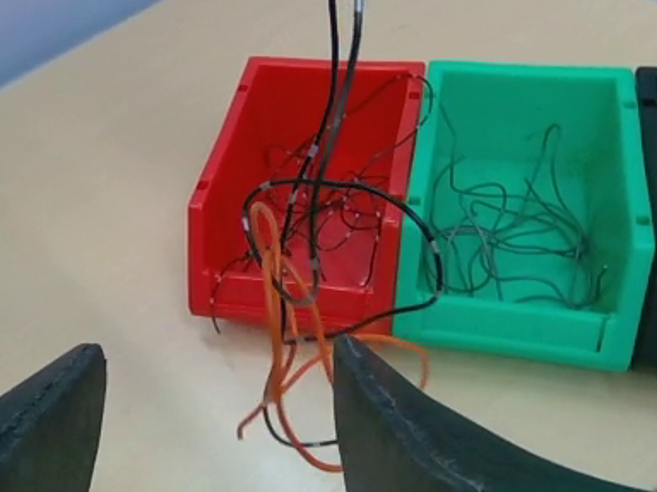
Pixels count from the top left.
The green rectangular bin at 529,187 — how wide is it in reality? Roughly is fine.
0.12 m
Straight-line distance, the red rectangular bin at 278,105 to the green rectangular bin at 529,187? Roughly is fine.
0.18 m
